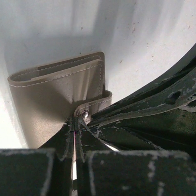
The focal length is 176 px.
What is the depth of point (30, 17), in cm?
11.4
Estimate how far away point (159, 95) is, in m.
0.10
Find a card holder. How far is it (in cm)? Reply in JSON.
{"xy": [54, 94], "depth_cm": 12.9}
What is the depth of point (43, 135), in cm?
14.7
